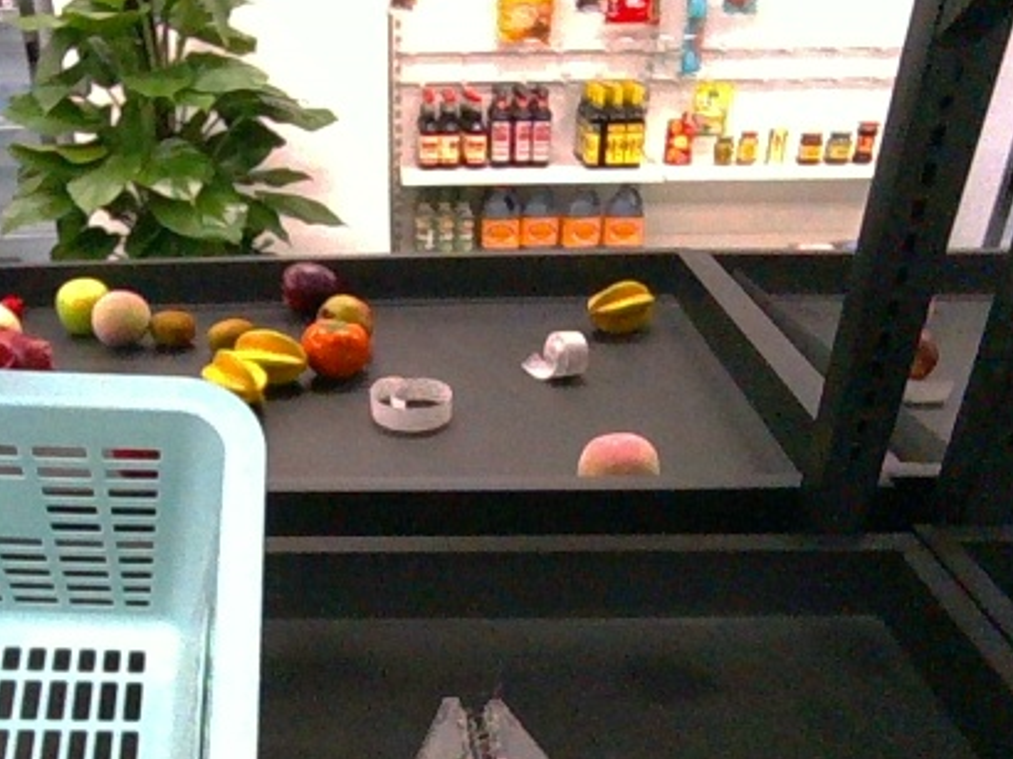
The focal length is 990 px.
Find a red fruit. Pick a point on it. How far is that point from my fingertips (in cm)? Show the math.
Where the fingertips would meet: at (446, 724), depth ≈ 10.0 cm
Red fruit: at (337, 349), depth ≈ 120.6 cm
Forward = object depth - fingertip depth = 120.6 - 10.0 = 110.6 cm
Right of the fingertips ≈ -4.7 cm
Down from the fingertips ≈ -21.0 cm
Distance = √(forward² + right² + down²) = √(110.6² + (-4.7)² + (-21.0)²) = 112.7 cm
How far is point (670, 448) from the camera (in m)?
1.074
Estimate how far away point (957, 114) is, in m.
0.652
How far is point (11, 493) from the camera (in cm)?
45.3
